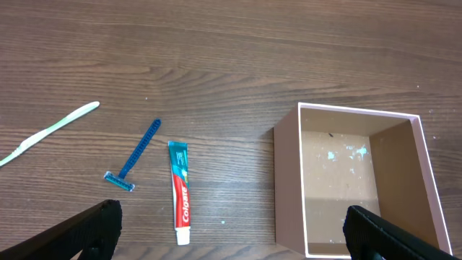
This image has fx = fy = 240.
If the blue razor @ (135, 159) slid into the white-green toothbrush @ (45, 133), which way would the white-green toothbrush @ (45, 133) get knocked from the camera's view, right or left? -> left
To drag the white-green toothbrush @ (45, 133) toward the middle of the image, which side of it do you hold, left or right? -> right
